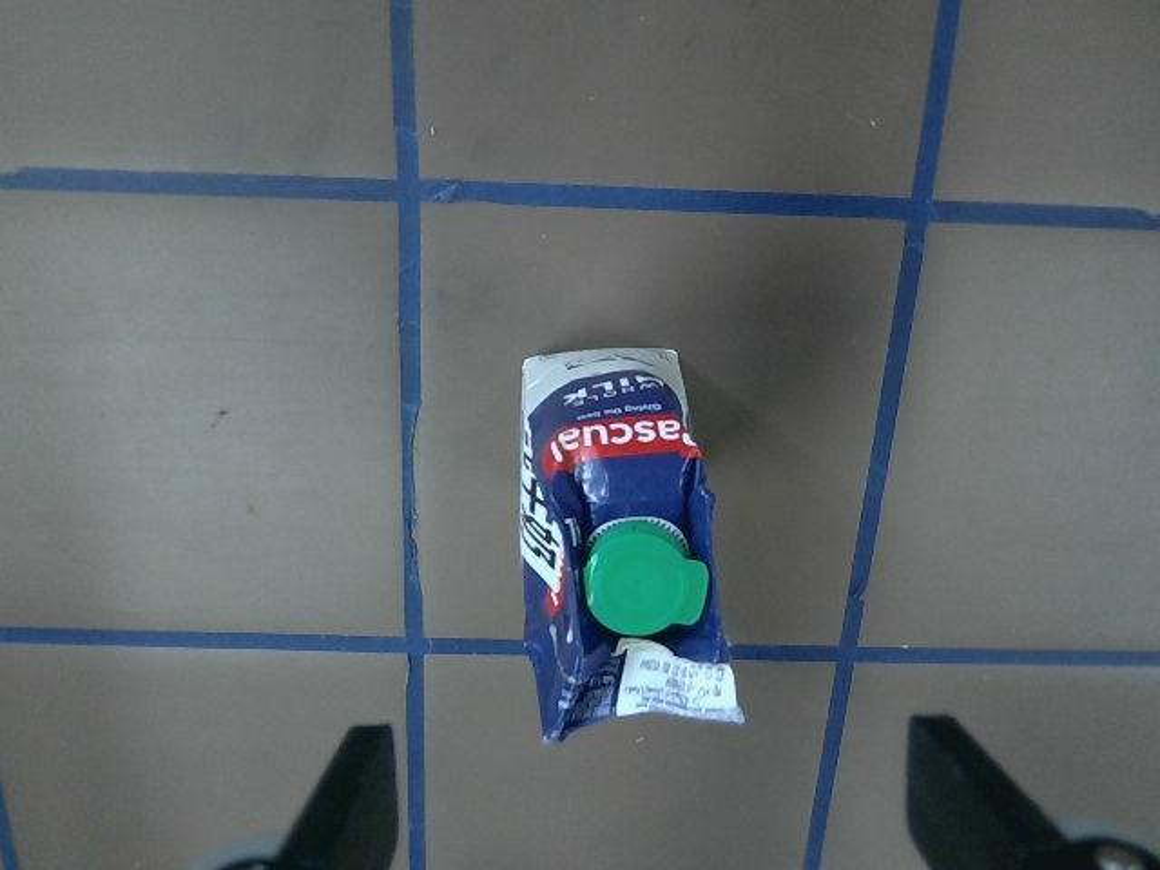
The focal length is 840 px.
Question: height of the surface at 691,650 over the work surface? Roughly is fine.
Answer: 19 cm

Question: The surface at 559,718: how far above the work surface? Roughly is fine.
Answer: 20 cm

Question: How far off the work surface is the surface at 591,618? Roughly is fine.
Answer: 19 cm

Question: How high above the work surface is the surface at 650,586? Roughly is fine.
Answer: 19 cm

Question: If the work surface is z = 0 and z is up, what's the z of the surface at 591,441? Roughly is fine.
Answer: 16 cm

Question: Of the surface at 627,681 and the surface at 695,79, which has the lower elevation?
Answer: The surface at 695,79

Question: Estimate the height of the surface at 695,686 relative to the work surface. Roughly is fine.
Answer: 20 cm

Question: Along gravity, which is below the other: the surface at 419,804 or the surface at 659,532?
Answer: The surface at 419,804

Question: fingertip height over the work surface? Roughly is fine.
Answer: 27 cm

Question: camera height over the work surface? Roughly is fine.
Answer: 40 cm

